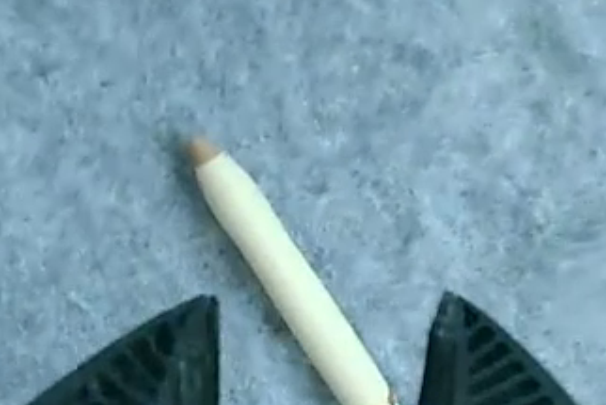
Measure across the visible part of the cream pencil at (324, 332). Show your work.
Real size ≈ 1.1 cm
Edge pixels: (303, 347), (345, 319)
Apparent size = √((345 − 303)² + (347 − 319)²) = 50 px
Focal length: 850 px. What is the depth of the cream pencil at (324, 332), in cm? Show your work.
Depth = focal length × real size / apparent size = 850 × 1.1 / 50 = 18.7 cm
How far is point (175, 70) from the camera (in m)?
0.17
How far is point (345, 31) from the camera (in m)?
0.17
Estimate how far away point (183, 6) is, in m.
0.17
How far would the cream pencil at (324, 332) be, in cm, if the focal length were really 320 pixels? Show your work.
Depth = focal length × real size / apparent size = 320 × 1.1 / 50 = 7.0 cm
